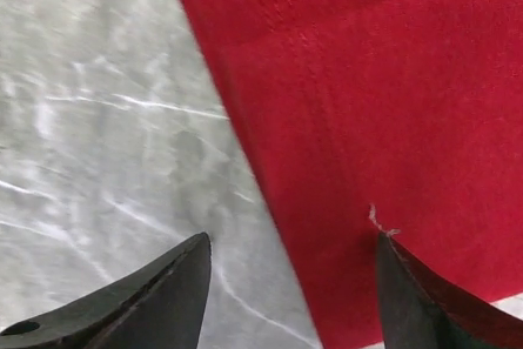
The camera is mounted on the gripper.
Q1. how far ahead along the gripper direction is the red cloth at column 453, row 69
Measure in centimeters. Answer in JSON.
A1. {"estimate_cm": 3.1}

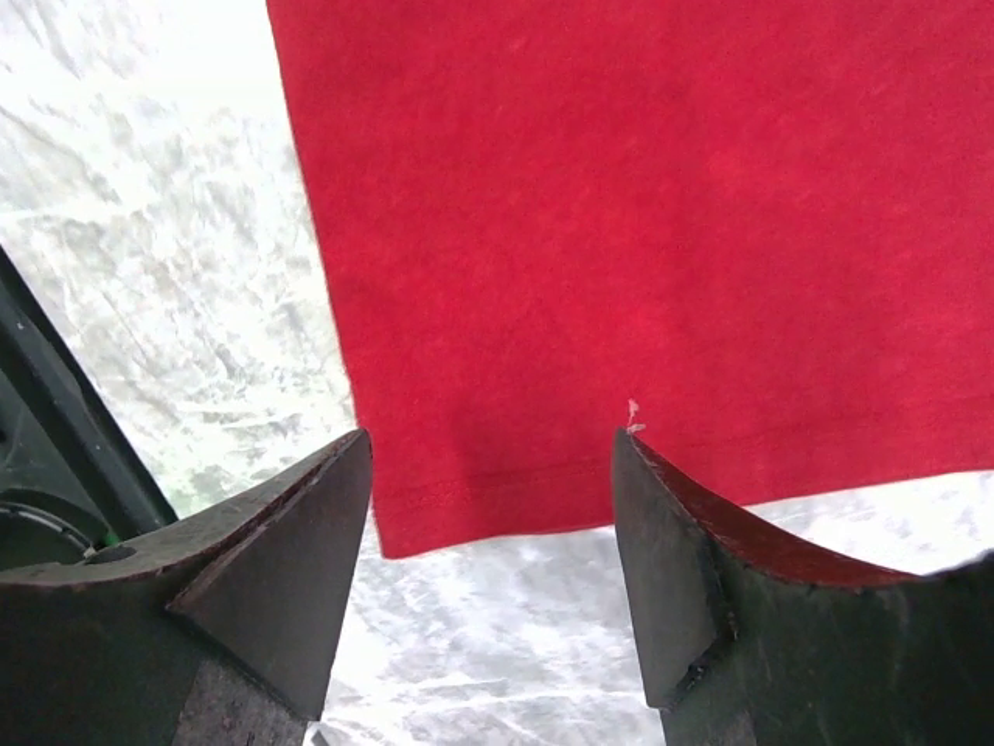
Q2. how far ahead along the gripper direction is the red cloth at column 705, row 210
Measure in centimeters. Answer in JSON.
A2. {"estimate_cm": 7.4}

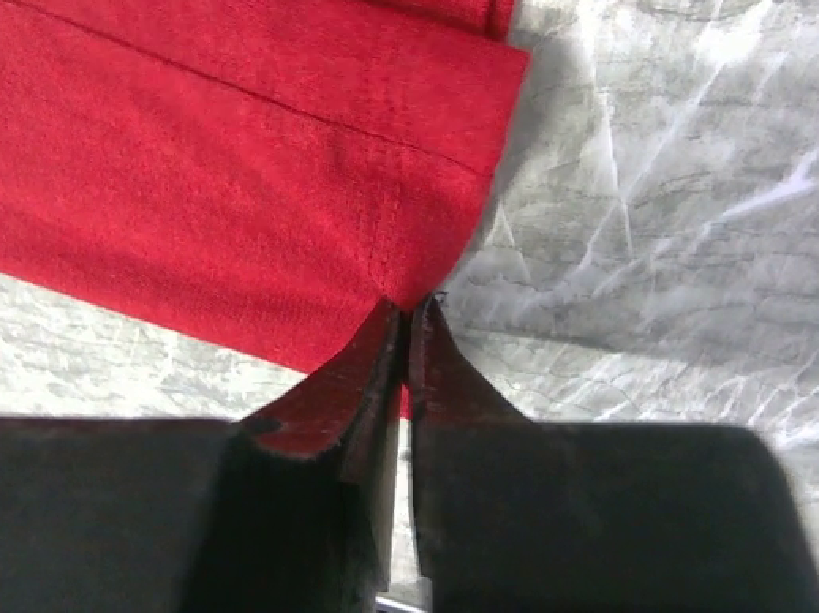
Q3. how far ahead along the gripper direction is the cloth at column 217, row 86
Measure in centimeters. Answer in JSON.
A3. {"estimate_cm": 2.3}

